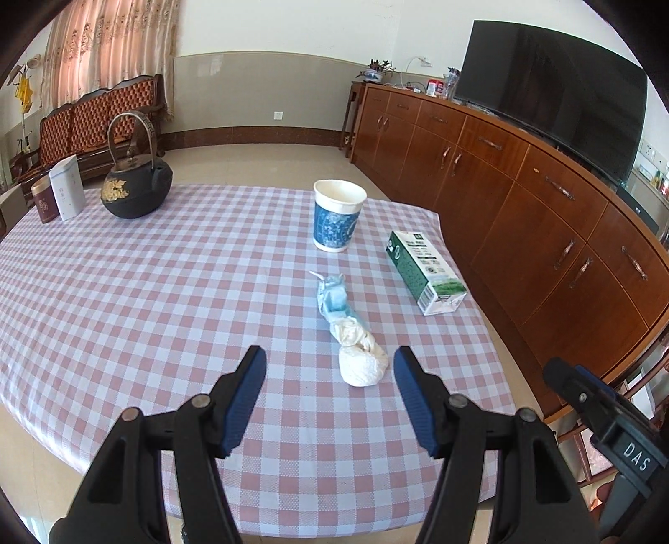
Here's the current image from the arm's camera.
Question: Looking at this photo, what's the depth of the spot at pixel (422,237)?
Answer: That's 35 cm.

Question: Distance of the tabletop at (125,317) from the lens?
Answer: 22 cm, roughly.

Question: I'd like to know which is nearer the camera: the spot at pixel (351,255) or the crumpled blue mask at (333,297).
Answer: The crumpled blue mask at (333,297), I think.

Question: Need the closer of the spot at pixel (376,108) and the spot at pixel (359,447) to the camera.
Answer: The nearer one is the spot at pixel (359,447).

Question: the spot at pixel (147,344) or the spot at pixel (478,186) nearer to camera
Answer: I'd say the spot at pixel (147,344).

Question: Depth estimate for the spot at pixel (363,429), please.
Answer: Roughly 19 cm from the viewpoint.

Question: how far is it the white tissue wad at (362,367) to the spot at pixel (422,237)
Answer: About 23 cm, straight-line.

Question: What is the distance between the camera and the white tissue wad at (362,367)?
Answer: About 21 cm.

